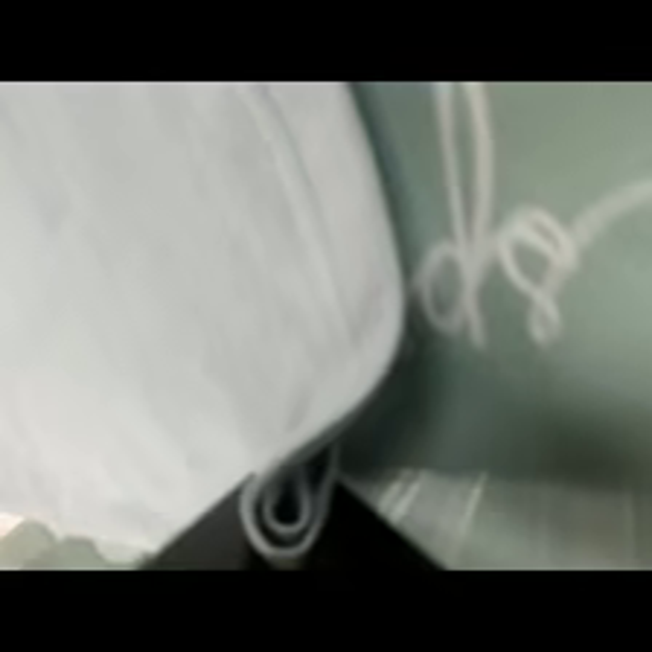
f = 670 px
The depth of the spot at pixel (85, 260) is 19 cm.
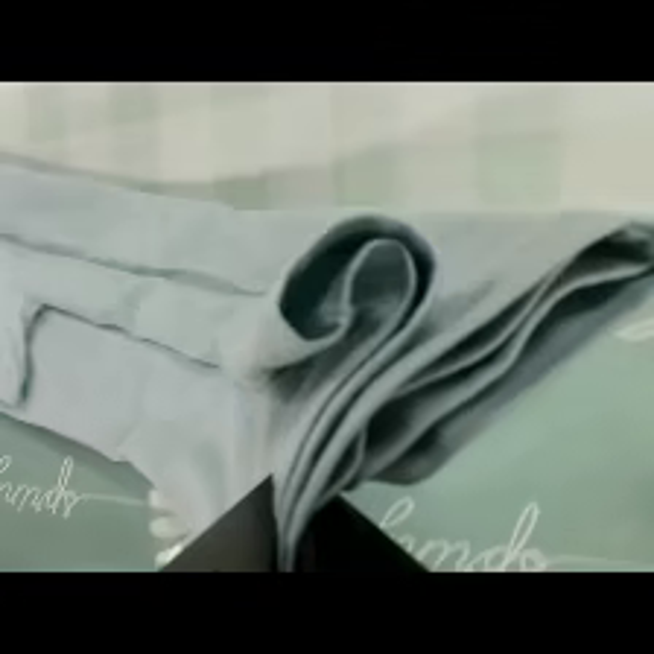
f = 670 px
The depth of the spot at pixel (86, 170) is 45 cm.
